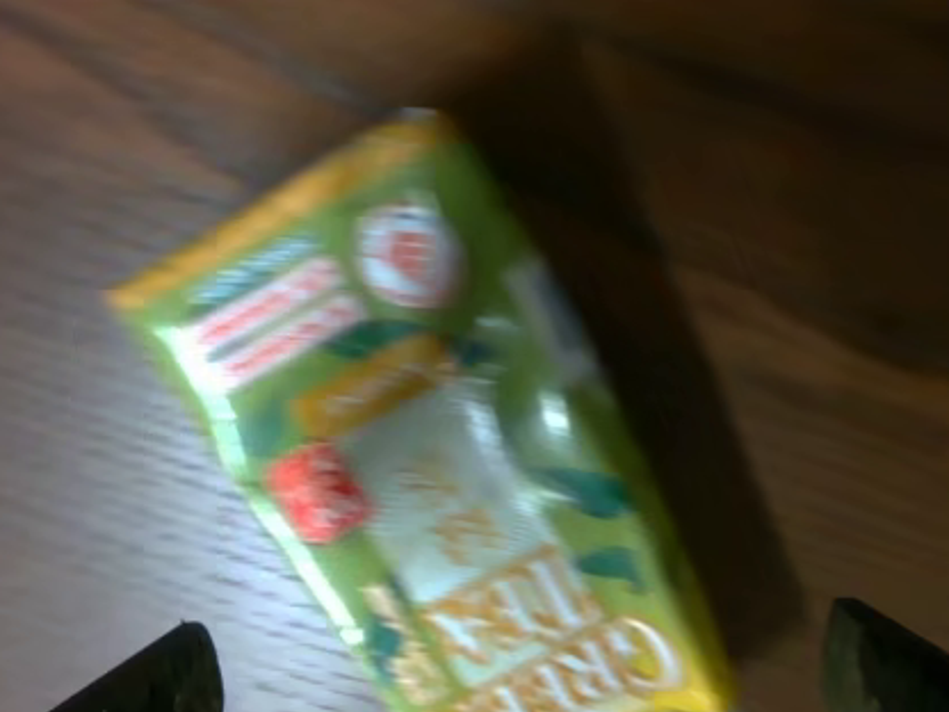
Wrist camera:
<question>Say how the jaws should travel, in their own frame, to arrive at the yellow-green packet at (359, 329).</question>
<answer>0.022 metres to the left, 0.035 metres up, 0.034 metres forward</answer>
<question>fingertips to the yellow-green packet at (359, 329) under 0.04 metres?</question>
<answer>no</answer>
